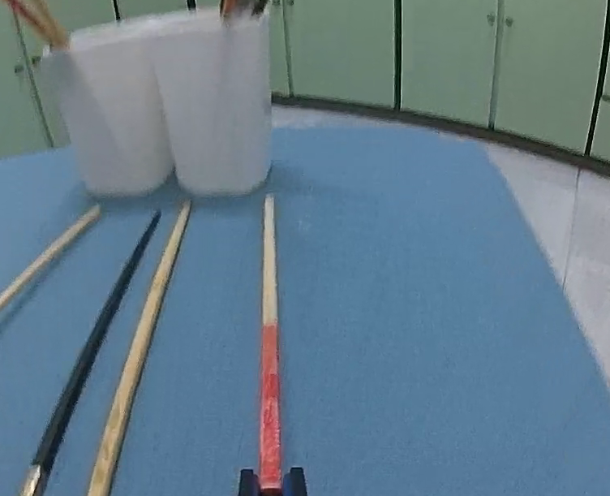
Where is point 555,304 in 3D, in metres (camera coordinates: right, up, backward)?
(0.132, -0.024, -0.239)

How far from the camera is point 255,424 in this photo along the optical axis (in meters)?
0.18

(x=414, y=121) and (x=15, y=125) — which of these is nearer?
(x=15, y=125)

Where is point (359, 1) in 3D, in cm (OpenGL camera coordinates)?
(21.2, 93.0, -169.5)

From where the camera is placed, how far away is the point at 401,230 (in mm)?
296

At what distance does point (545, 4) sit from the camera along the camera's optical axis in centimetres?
136.6

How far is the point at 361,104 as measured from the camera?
76.43 inches

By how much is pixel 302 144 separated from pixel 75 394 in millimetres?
282

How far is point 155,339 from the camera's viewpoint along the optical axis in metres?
0.23

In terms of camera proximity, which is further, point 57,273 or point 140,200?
point 140,200

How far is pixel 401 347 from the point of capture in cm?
21.5

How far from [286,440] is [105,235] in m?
0.20

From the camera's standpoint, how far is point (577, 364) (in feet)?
0.67

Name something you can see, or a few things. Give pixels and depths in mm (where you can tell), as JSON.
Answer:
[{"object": "red-handled chopstick", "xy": [270, 355]}, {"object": "cups", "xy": [173, 104], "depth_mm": 307}]

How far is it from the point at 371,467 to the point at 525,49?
1698 mm

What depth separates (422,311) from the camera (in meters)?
0.24

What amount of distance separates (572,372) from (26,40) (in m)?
1.73
